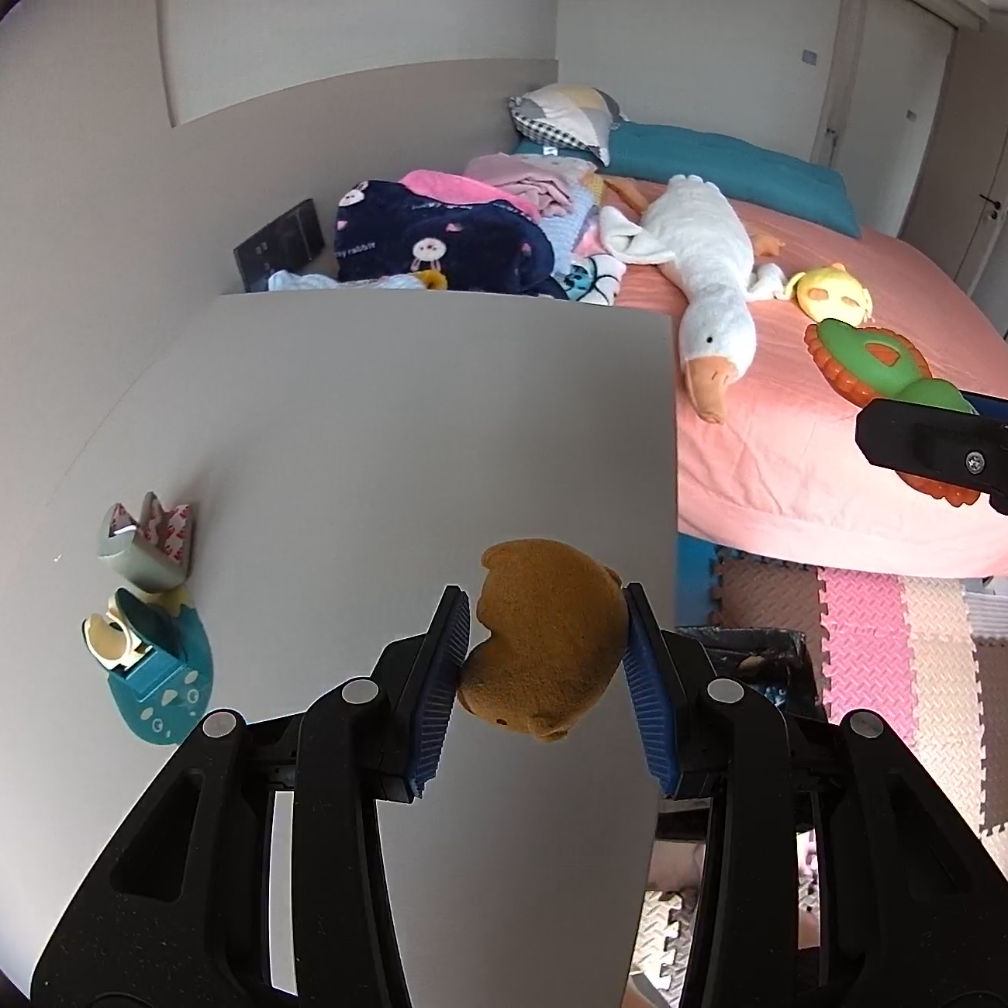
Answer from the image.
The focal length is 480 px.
Query: Any idea how wide the brown plush toy is? No need to be exact.
Result: approx. 0.03 m
Query: What is the distance between the camera and the brown plush toy? No need to be exact.
Result: approx. 0.10 m
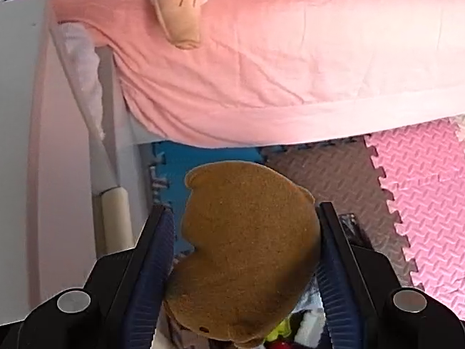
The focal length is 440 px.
Query: What is the distance between the camera and the brown plush toy? No need to be exact.
Result: approx. 0.10 m
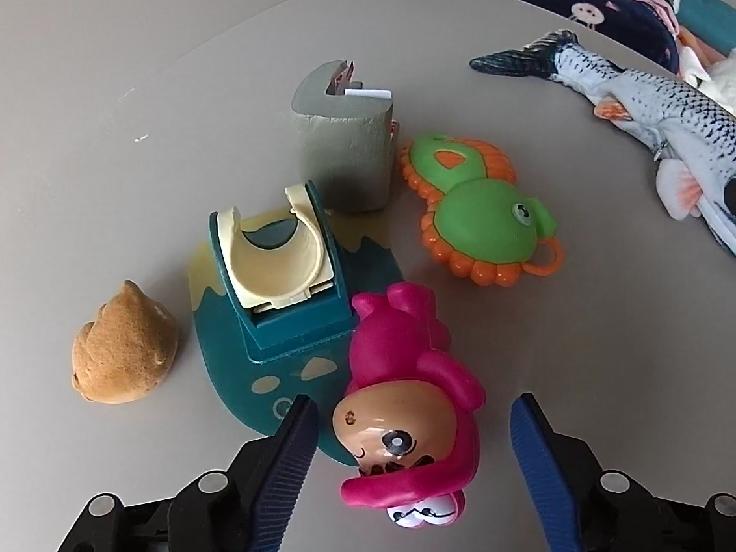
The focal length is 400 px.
Query: What is the distance between the camera and the pink doll toy seen at (406, 420)? No need to be exact.
Result: approx. 0.09 m
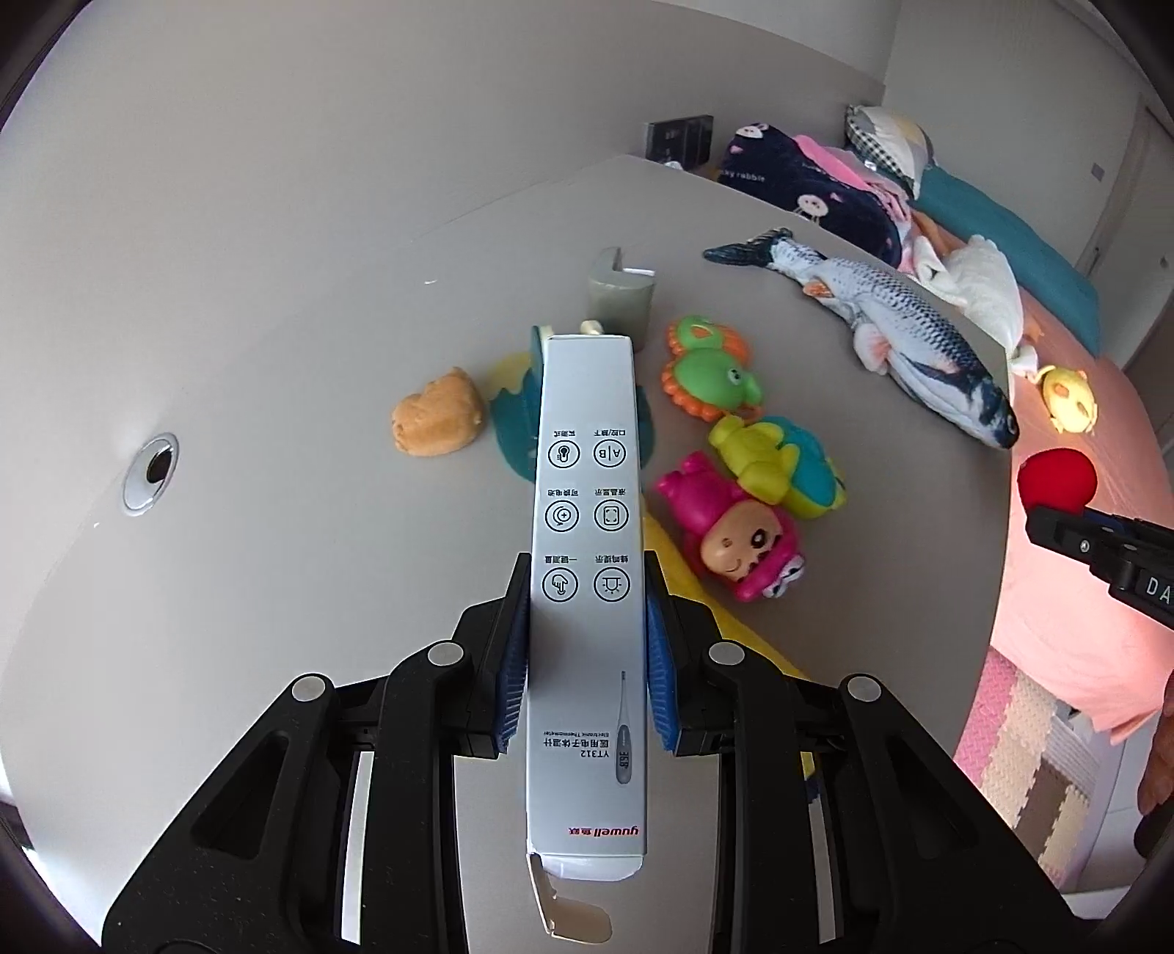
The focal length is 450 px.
Query: What is the distance between the camera and the pink doll toy? No need to be exact.
Result: approx. 0.15 m
